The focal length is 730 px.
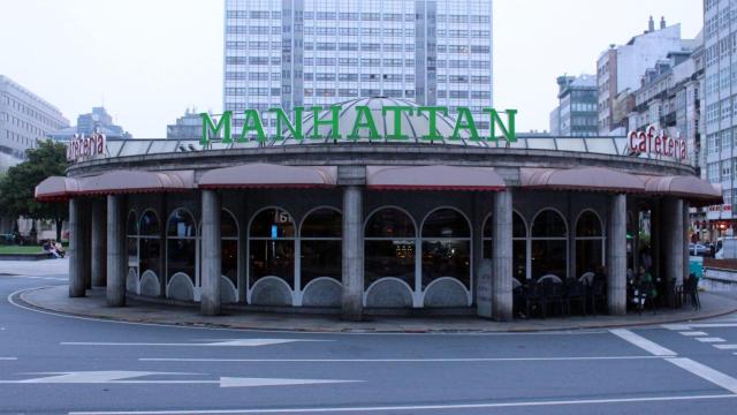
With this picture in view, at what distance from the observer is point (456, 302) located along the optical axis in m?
21.9

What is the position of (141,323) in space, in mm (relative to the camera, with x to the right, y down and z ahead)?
(-6273, 3192, 20078)

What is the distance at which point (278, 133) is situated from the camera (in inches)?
870

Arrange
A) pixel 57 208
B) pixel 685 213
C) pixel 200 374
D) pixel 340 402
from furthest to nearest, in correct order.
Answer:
pixel 57 208, pixel 685 213, pixel 200 374, pixel 340 402

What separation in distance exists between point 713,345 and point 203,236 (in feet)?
45.2

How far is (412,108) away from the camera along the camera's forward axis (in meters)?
21.1

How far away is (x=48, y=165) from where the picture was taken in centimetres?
7769

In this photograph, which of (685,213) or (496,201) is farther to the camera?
(685,213)

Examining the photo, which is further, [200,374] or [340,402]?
[200,374]

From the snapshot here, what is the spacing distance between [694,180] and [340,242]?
11.4m

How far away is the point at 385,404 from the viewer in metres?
10.8

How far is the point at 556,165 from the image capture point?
71.0ft

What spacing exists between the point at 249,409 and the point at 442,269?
1228 centimetres

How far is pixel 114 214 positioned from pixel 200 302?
4.29m

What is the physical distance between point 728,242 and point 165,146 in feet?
147

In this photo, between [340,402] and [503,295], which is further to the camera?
[503,295]

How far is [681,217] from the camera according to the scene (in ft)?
84.8

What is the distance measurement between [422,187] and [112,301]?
11153mm

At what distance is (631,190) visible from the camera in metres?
20.9

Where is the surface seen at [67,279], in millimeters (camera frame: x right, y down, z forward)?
(-15177, 3627, 36688)

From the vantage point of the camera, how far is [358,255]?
20156 millimetres

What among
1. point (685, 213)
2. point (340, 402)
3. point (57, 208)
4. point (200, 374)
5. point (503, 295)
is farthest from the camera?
point (57, 208)

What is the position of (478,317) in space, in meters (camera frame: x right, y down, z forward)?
(3.20, 3.20, 21.19)
